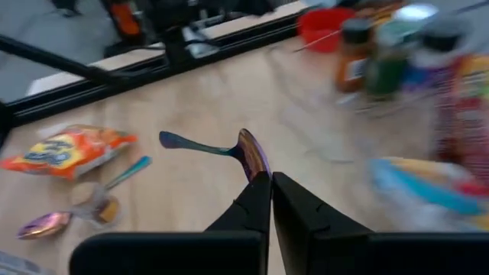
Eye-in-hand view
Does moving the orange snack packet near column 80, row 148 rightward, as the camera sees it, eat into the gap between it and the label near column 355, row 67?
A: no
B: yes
B
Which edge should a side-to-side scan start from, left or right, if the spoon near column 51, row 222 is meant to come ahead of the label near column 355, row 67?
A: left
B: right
A
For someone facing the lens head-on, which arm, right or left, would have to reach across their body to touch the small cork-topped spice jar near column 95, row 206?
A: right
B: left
B
